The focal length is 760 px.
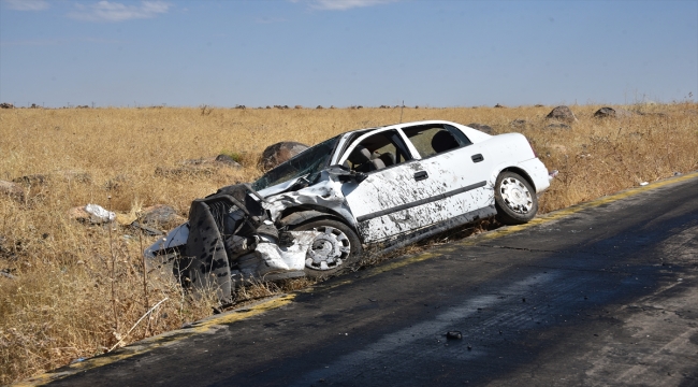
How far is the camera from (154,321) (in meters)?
6.29

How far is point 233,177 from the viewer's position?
14.7 metres

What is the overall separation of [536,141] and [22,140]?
1333 cm

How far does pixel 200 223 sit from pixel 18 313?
6.03ft

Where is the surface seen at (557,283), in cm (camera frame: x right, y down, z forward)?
(190, 82, 690)

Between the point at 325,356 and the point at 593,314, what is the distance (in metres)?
2.14

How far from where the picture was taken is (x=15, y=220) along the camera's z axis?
10617 millimetres

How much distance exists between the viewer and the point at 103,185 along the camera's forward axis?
13.4 m

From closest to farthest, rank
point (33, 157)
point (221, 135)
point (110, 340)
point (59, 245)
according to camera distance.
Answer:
point (110, 340) → point (59, 245) → point (33, 157) → point (221, 135)

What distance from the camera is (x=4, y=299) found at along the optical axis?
7570mm

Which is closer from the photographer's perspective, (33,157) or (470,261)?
(470,261)

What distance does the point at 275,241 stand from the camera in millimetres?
7371

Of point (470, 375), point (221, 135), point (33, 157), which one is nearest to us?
point (470, 375)

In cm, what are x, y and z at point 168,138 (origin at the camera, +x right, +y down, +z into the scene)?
(-512, -156, 2147)

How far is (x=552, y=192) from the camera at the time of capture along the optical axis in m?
12.4

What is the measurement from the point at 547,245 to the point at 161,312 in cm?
446

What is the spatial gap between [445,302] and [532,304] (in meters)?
0.73

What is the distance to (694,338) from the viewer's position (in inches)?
203

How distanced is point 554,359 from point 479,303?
1491 millimetres

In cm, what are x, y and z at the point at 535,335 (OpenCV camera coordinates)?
(133, 102, 541)

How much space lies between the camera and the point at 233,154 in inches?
709

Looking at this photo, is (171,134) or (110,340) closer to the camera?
(110,340)
